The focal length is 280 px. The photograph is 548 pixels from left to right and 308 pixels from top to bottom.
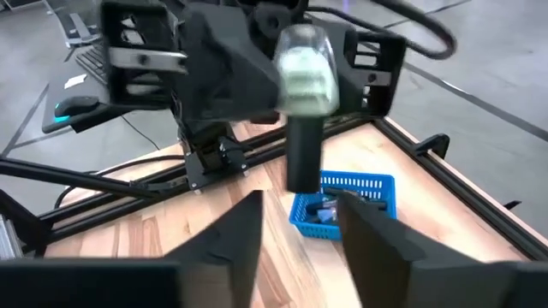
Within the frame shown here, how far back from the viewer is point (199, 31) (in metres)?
0.14

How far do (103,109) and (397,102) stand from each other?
197.7cm

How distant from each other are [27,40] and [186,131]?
585.8 centimetres

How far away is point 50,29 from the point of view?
4.48 meters

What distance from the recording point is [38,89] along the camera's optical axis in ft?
10.81

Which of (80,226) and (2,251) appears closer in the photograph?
(2,251)

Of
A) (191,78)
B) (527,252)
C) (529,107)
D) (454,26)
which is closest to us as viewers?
(191,78)

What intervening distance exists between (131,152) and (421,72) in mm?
2466

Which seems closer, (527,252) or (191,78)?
(191,78)

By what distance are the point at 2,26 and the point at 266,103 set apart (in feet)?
20.98

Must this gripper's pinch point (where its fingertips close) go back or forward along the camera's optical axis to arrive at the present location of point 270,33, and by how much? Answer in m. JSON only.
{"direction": "forward", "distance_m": 0.046}

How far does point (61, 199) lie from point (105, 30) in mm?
623

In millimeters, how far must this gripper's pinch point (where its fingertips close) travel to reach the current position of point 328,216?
356

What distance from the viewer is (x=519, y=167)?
1.51m

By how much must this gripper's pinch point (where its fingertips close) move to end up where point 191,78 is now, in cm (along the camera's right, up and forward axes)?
(-5.4, 5.8, 3.4)

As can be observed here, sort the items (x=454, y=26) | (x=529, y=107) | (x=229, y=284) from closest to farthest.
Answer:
(x=229, y=284) < (x=529, y=107) < (x=454, y=26)

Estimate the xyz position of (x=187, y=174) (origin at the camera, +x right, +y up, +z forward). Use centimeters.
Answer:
(-18.2, -4.1, 57.7)

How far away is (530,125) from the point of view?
1722 millimetres

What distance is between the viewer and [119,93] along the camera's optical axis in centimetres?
15.6

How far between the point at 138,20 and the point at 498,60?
9.818ft

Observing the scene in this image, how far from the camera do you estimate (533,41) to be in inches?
95.41

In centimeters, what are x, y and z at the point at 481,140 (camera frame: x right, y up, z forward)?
(127.5, 8.6, 169.5)

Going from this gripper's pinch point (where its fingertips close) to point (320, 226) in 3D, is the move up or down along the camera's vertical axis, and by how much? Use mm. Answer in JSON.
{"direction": "down", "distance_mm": 87}

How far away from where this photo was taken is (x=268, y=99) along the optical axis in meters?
0.11

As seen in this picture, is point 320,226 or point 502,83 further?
point 502,83

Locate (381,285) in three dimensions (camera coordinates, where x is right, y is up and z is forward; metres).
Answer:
(0.027, -0.033, 0.069)

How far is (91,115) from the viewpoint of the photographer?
2.543 feet
